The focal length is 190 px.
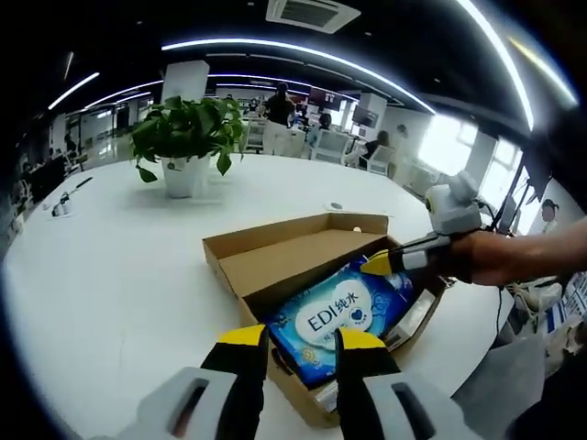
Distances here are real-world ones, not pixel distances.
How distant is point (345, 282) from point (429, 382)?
233 millimetres

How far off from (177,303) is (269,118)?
2.77 meters

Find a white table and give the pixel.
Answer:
(110, 266)

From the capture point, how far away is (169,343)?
0.605 feet

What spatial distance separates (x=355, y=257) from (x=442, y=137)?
5.36 meters

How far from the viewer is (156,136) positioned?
11.77 inches

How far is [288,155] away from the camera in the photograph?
292.0 centimetres

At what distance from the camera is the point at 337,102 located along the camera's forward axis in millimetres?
2650

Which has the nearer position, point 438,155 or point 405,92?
point 405,92

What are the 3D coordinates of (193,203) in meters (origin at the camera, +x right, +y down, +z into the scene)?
(-0.298, -0.100, 0.464)

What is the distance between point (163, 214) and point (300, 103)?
5997 mm

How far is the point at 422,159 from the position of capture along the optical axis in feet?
13.43

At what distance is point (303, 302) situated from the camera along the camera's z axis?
234 millimetres

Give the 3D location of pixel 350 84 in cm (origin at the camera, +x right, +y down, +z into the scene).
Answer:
(141.4, -454.7, 419.7)

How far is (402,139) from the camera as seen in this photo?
9.105 ft

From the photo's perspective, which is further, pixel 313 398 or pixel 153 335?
pixel 153 335

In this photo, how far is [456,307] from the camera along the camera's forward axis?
0.34 m

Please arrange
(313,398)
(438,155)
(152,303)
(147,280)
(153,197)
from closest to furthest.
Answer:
(313,398) → (152,303) → (147,280) → (153,197) → (438,155)
